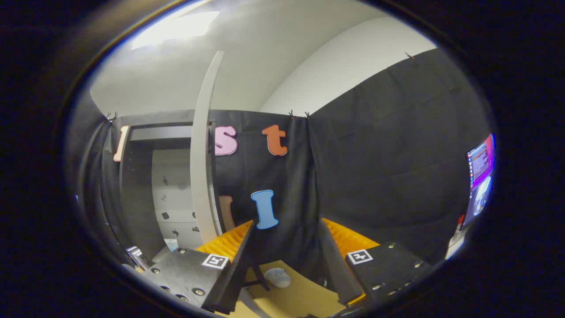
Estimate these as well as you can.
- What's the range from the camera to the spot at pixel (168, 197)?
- 569mm.
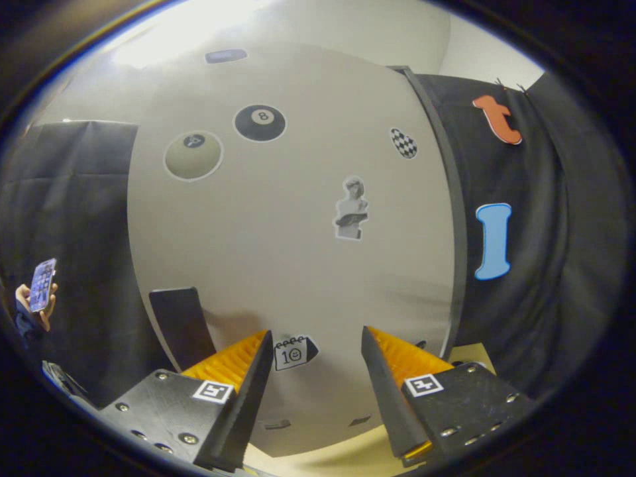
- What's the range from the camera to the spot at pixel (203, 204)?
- 125mm.
